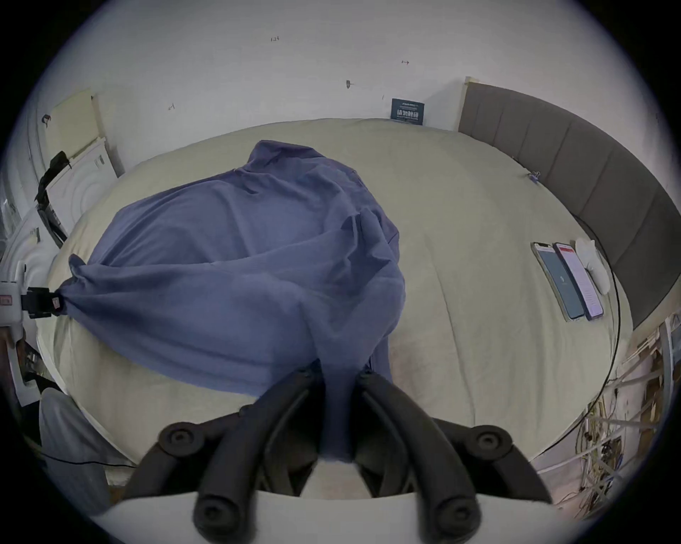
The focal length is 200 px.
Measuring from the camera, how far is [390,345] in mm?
155

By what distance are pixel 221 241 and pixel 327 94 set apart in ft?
3.165

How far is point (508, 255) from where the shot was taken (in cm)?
21.1

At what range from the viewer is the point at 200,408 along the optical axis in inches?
4.67

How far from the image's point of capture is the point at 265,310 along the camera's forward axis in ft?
0.496

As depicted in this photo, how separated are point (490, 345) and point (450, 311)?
2.09 inches

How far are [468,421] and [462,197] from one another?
1.054 feet

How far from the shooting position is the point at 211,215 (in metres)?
0.234

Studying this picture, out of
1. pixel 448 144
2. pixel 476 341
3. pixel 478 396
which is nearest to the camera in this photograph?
pixel 478 396

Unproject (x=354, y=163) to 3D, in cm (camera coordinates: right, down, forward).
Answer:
(2.6, -21.0, 35.1)

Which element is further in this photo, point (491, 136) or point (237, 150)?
point (491, 136)

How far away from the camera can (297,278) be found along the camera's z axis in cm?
16.9

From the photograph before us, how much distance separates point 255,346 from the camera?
0.467ft

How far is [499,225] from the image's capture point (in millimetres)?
245

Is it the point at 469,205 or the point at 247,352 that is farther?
the point at 469,205

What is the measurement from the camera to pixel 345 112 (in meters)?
0.793

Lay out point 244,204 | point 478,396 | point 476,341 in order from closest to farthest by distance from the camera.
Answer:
point 478,396 → point 476,341 → point 244,204

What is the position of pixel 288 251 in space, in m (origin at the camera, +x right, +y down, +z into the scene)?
(-0.048, -0.019, 0.181)

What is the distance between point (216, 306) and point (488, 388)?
0.246 m

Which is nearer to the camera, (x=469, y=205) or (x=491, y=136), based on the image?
(x=469, y=205)

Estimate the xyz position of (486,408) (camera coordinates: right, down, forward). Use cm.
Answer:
(12.2, 11.4, 11.3)

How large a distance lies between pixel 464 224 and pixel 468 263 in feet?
0.243

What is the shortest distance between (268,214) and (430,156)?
1.316 feet
